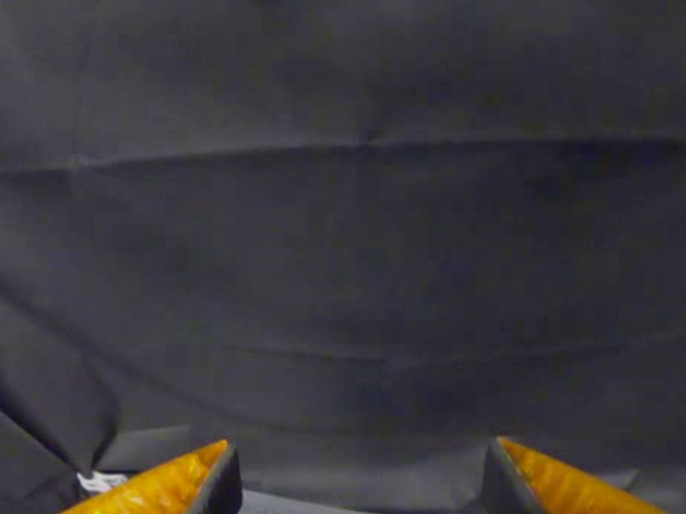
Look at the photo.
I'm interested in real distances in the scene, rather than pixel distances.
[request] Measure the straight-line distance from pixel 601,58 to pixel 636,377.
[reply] approx. 37.6 cm
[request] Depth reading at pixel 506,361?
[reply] approx. 44.4 cm
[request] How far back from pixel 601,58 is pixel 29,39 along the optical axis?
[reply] approx. 5.2 cm
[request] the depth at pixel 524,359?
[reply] approx. 43.7 cm
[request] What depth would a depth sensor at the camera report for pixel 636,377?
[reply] approx. 42.6 cm
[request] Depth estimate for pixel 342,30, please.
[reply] approx. 26.3 cm
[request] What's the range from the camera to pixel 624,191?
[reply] approx. 30.3 cm
